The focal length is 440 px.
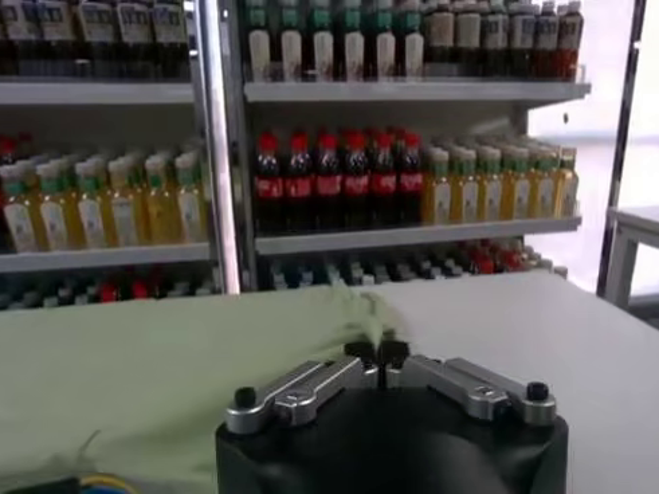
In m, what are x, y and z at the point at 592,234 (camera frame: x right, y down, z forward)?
(1.134, -0.055, 1.797)

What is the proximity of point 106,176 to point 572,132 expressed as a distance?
1.630 meters

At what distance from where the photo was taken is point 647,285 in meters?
2.048

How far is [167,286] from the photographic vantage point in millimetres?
1206

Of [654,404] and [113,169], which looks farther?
[113,169]

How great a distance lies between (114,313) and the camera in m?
0.527

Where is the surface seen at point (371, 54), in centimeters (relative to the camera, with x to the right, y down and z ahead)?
(10.5, -47.3, 107.5)

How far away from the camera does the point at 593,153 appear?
1722 millimetres

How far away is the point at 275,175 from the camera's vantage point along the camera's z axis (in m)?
1.072

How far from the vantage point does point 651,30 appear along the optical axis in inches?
66.45

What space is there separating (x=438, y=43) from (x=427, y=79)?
0.309ft

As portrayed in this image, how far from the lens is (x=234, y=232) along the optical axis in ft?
3.124

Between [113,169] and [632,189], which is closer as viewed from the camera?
[113,169]

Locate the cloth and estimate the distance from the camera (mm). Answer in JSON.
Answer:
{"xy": [132, 369], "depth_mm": 409}

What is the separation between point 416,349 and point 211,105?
0.688 metres

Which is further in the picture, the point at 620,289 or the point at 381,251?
the point at 381,251

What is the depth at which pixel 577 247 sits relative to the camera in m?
1.805

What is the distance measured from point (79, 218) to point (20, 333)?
25.41 inches
